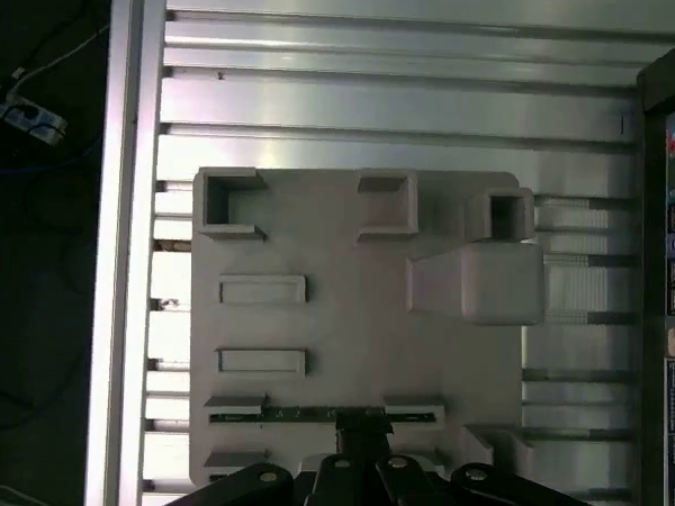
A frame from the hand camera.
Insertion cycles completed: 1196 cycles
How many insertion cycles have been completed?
A total of 1196 cycles have been completed.
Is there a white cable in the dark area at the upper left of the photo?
Yes, a white cable is visible in the dark area at the upper left.
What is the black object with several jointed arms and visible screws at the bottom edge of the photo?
A robotic gripper
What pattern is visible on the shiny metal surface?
The metal surface has parallel grooves running across it.
Tell me how far it is between the spot at [498, 280] and the surface at [117, 61]. Report lengths in centimeters. No need to be exact.
roughly 29 cm
How much is the distance from the grey holder plate at [347, 312] to the spot at [236, 404], in centimeters? No need to be exact.
roughly 9 cm
